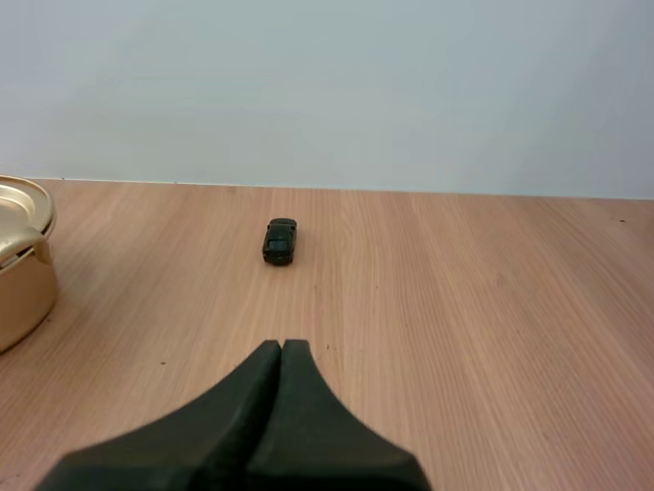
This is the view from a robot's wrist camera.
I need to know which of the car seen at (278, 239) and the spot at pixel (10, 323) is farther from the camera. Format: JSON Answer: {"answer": "car seen at (278, 239)"}
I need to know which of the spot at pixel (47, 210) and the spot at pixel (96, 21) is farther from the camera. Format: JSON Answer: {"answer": "spot at pixel (96, 21)"}
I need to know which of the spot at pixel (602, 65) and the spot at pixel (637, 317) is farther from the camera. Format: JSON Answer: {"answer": "spot at pixel (602, 65)"}
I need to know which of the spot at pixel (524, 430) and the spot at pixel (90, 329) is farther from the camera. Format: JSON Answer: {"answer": "spot at pixel (90, 329)"}
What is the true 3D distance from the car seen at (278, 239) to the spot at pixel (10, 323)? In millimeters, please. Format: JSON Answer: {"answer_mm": 201}
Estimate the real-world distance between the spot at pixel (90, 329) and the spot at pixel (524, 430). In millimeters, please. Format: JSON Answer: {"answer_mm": 302}
